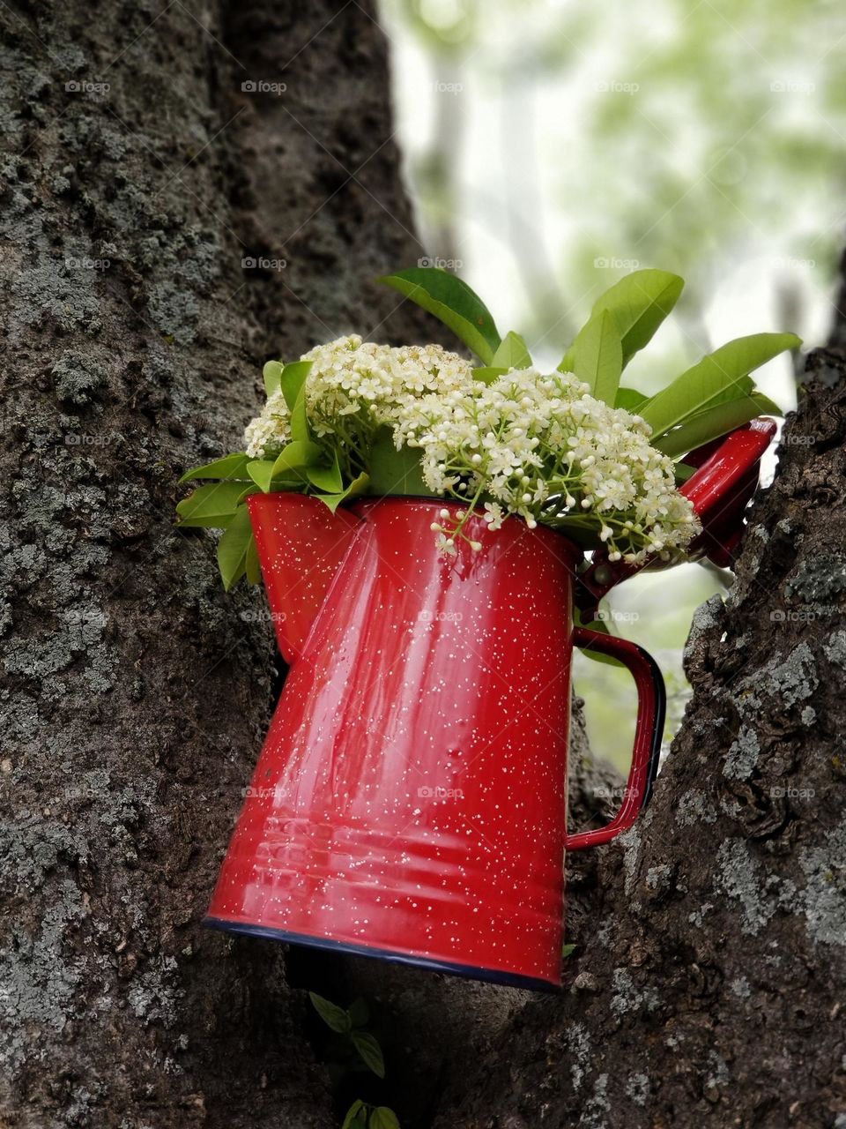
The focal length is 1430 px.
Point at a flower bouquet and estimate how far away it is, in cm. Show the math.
Position in the image: (493, 426)
Opposite edges: (181, 480), (773, 403)
Span in pixels = sqrt((773 - 181)^2 + (480 - 403)^2) = 597 px
Real span: about 23.4 cm
Distance = focal length * real span / span in pixels = 1430 * 23.4 / 597 = 56.1 cm
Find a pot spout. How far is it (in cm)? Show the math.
Position in the image: (297, 560)
Opposite edges: (293, 661), (299, 495)
Span in pixels = sqrt((299 - 293)^2 + (661 - 495)^2) = 166 px
Real span: about 6.7 cm
Distance = focal length * real span / span in pixels = 1430 * 6.7 / 166 = 57.7 cm
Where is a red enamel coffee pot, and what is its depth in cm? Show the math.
Position in the image: (437, 727)
Opposite edges: (324, 944), (761, 420)
Span in pixels = sqrt((761 - 324)^2 + (944 - 420)^2) = 682 px
Real span: about 25.6 cm
Distance = focal length * real span / span in pixels = 1430 * 25.6 / 682 = 53.7 cm
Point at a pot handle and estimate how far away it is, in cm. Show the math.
Position in the image: (643, 732)
Opposite edges: (619, 833), (634, 644)
Span in pixels = sqrt((634 - 619)^2 + (833 - 644)^2) = 190 px
Real span: about 7.6 cm
Distance = focal length * real span / span in pixels = 1430 * 7.6 / 190 = 57.2 cm
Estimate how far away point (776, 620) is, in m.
0.527
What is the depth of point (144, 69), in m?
0.741
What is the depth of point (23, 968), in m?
0.535
